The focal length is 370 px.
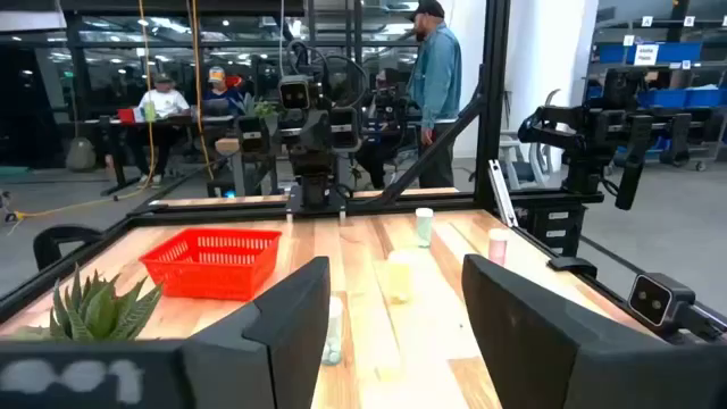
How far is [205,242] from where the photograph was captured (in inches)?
21.51

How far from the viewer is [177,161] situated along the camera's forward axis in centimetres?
394.8

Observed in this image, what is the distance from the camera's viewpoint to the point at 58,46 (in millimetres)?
3947

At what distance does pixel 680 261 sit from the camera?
2343 millimetres

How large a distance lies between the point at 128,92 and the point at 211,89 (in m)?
1.122

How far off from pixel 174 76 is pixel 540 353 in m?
4.712

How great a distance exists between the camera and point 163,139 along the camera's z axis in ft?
12.693

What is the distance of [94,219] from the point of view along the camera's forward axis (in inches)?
124.11

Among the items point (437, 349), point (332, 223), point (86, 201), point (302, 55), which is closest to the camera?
point (437, 349)

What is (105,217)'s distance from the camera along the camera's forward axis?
3216 millimetres

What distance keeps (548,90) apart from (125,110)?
4.092 meters

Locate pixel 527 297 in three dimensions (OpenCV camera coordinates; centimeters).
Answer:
(3.3, 1.8, 7.5)

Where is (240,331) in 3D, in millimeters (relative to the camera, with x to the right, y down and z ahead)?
(-22, 21, 63)

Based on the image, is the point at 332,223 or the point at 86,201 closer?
the point at 332,223

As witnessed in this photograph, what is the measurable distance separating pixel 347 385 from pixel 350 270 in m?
0.223

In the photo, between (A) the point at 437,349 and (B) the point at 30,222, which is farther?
(B) the point at 30,222

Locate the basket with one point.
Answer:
[212, 261]

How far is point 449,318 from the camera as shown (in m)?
0.415
